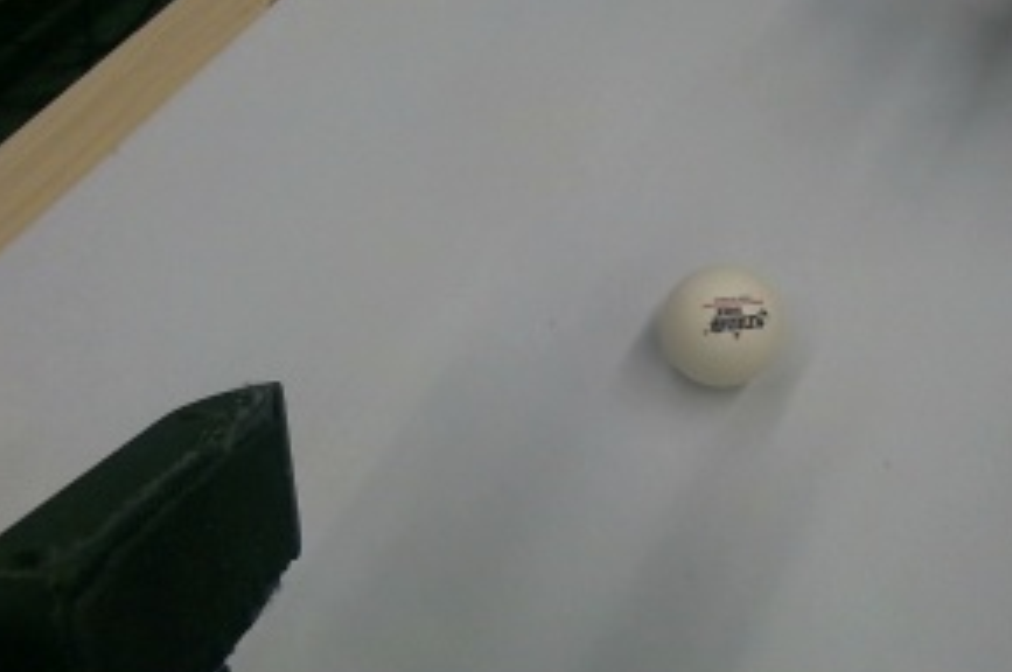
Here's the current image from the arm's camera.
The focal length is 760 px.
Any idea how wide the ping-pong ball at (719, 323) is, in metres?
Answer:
0.037 metres
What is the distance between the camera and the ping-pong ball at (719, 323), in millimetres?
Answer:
Somewhere near 236 millimetres.
